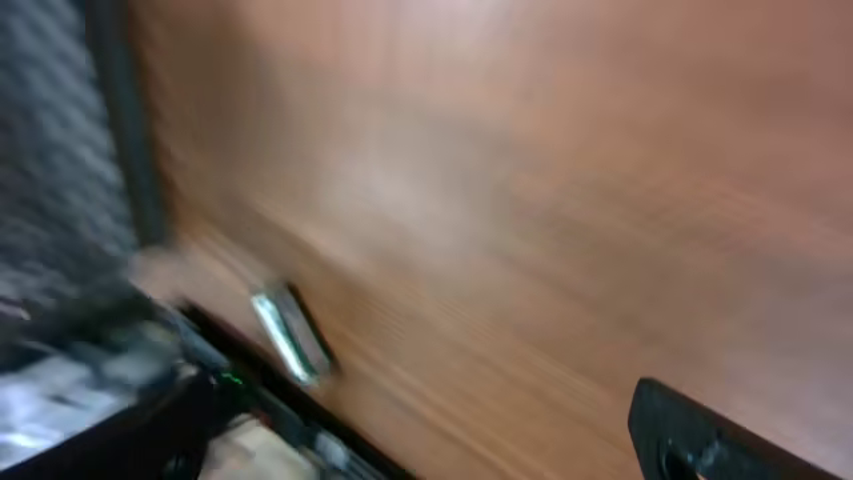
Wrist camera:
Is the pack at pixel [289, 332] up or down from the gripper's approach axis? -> Down
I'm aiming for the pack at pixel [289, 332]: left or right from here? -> Left
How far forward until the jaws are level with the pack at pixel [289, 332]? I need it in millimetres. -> About 252 mm
